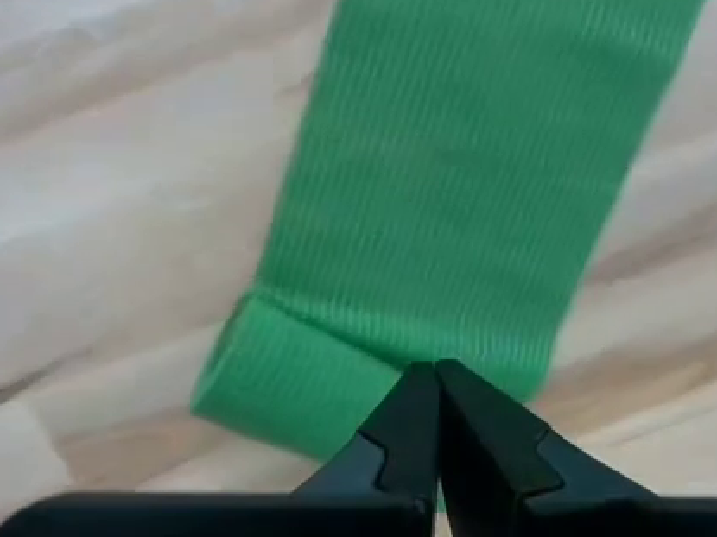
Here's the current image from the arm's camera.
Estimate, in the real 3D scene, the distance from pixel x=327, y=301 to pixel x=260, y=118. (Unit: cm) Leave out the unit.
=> 5.7
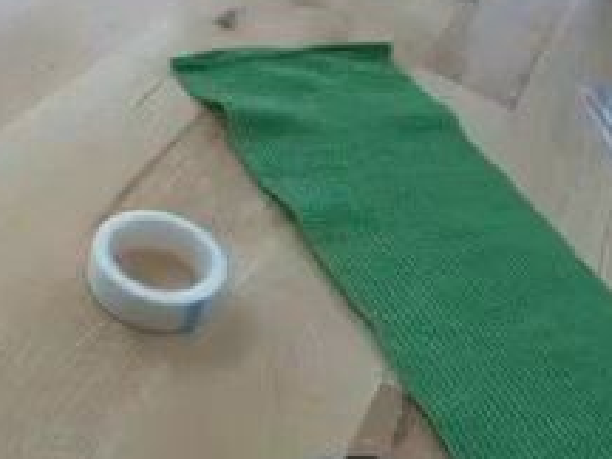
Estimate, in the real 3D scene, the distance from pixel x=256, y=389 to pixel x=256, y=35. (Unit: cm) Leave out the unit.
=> 18.1
